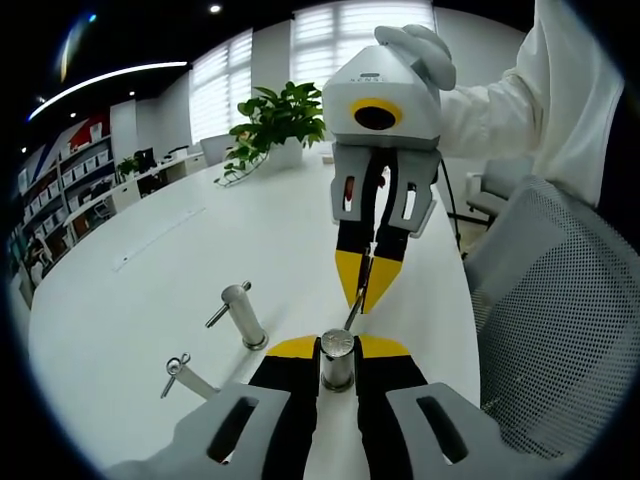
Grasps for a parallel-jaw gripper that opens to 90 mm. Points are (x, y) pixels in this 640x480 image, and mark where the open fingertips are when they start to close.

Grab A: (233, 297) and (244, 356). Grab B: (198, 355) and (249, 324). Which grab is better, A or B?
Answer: A

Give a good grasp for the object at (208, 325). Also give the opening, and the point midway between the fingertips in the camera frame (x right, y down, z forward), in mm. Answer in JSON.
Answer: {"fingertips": [[211, 353], [264, 295]], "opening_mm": 73, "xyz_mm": [-78, 65, 154]}

